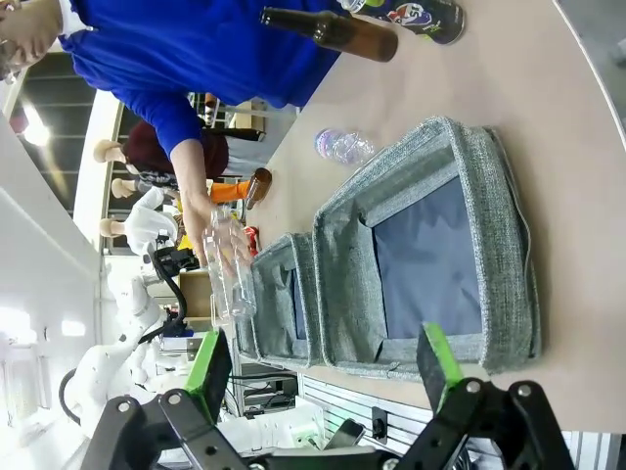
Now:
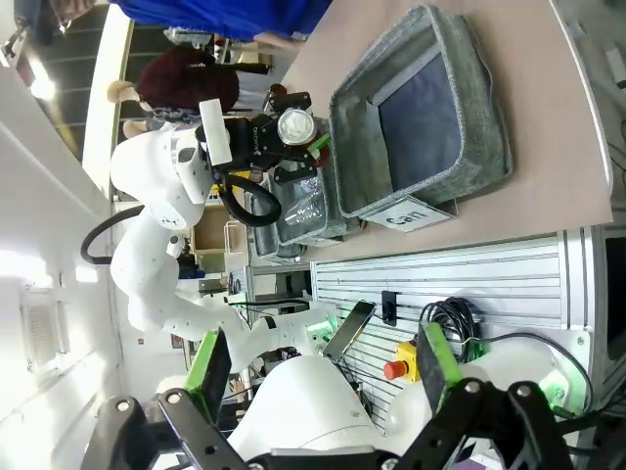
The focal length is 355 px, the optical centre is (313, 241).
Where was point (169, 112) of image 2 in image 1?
[156, 176]
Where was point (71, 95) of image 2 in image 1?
[66, 141]
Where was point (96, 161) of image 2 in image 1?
[87, 212]
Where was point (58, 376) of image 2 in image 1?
[39, 431]
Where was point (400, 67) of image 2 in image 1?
[402, 185]
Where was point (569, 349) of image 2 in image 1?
out of view
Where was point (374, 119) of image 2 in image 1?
[366, 243]
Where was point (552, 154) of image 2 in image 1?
[593, 343]
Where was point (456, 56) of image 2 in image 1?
[485, 210]
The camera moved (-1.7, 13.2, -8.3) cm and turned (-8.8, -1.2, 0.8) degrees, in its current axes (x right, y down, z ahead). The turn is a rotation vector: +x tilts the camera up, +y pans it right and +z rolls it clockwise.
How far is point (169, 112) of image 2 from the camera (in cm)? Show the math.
Same point in image 1: (156, 176)
Lens distortion: too large to triangulate
Depth: about 211.5 cm
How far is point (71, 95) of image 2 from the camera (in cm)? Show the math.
Same point in image 1: (66, 141)
Lens distortion: too large to triangulate
Depth: about 469.7 cm
